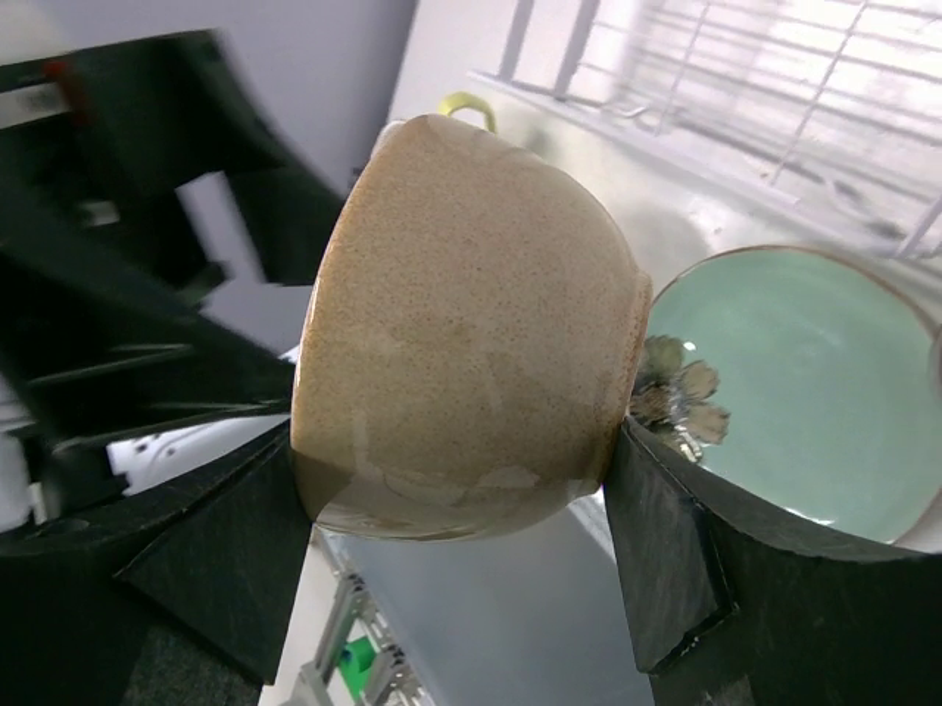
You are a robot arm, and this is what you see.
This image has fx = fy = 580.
Does the bowl located at <473, 337> fit in 3 centimeters of space side to side?
[A] Yes [B] No
-> B
